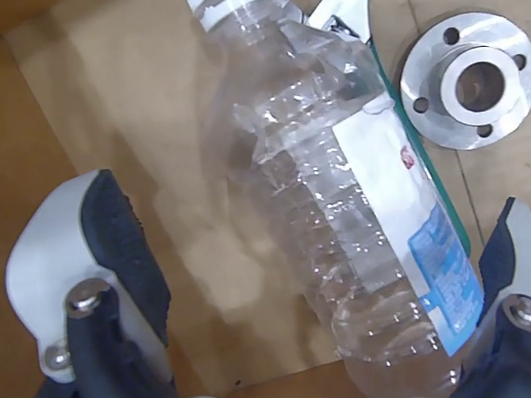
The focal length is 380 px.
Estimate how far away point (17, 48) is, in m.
0.173
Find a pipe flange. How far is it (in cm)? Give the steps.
Location: (467, 82)
Edges: (436, 24), (503, 136)
Size in pixels = √((503 - 436)² + (136 - 24)²) = 131 px
Actual size ≈ 5.6 cm
Distance from the camera = focal length × actual size / size in pixels = 380 × 5.6 / 131 = 16.2 cm
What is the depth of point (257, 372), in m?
0.217
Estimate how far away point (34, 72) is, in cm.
17.7
